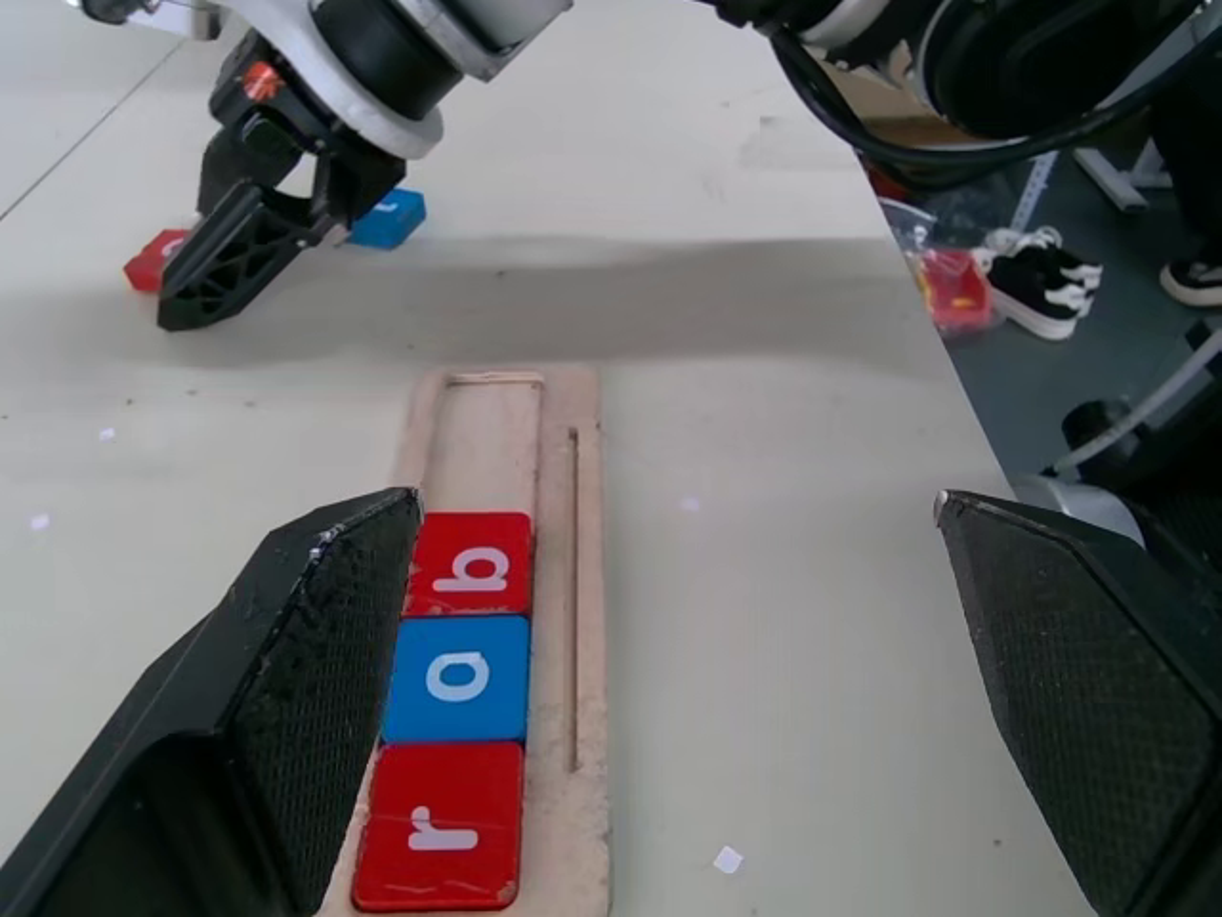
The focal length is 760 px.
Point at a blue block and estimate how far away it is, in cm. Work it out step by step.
Pixel: (461, 682)
Opposite edges: (457, 618), (457, 740)
Apparent span = 740 - 618 = 122 px
True span ≈ 2.9 cm
Distance = focal length · true span / apparent span = 760 · 2.9 / 122 = 18.1 cm
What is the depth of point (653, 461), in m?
0.226
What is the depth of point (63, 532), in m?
0.202
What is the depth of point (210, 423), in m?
0.231
